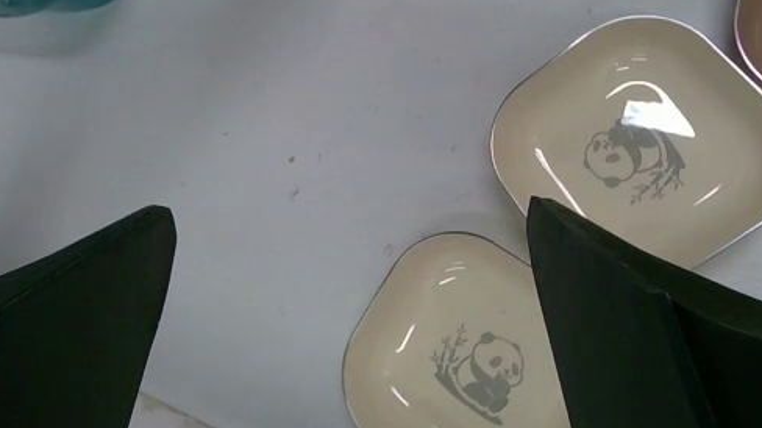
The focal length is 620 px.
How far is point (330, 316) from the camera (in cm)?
43.2
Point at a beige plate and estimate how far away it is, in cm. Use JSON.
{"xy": [640, 130], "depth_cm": 37.8}
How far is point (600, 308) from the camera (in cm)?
10.3
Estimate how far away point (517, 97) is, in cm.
39.1
